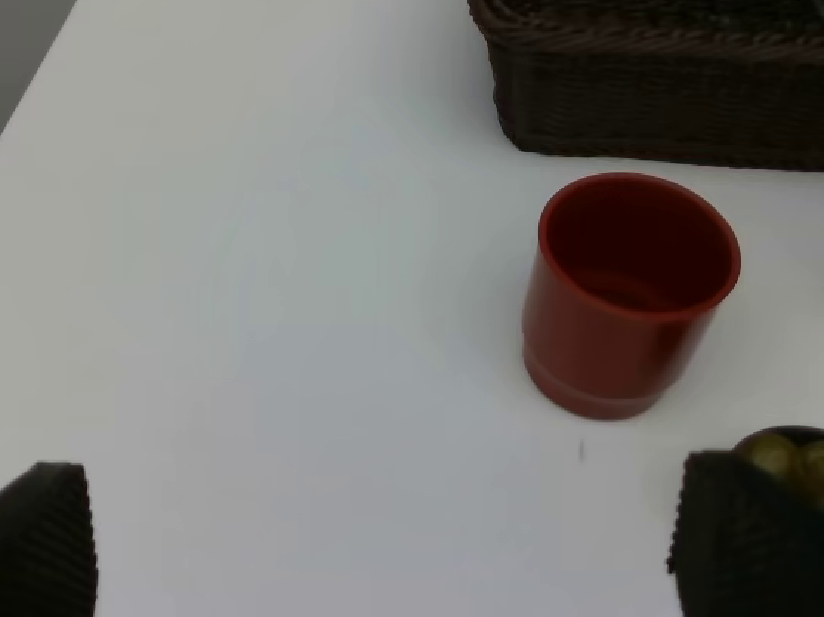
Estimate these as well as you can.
- farther object (the mangosteen at pixel x=789, y=456 | the cup at pixel x=632, y=290): The cup
- the cup at pixel x=632, y=290_width: 0.074 m
- the cup at pixel x=632, y=290 actual length: 0.110 m
